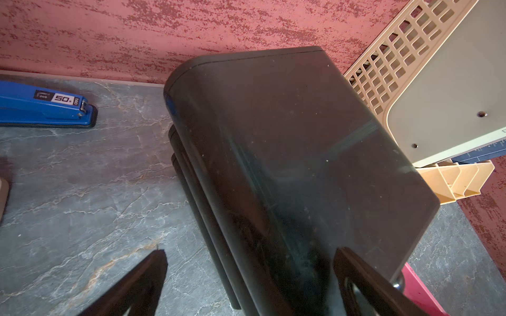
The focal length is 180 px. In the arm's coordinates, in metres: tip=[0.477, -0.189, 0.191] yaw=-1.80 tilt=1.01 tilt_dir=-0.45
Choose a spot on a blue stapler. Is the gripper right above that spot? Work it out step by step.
Blue stapler: at (50, 114)
Spot straight below the gripper: (245, 257)
Offset right in the image ≈ -0.228 m
Offset up in the image ≈ 0.159 m
Image right, in the arm's axes = (cos(yaw), sin(yaw)) = (cos(-1.80), sin(-1.80)) = (-0.227, -0.974)
Image up, in the arm's axes = (-sin(yaw), cos(yaw)) = (0.974, -0.227)
Move = offset right × image right + offset up × image up = -0.228 × (-0.227, -0.974) + 0.159 × (0.974, -0.227) = (0.207, 0.186) m
New position = tip + move = (0.477, -0.189) + (0.207, 0.186) = (0.684, -0.003) m
Length of the move = √(0.207² + 0.186²) = 0.278 m
Lined up (within 0.02 m)? 0.278 ≥ 0.02, so no
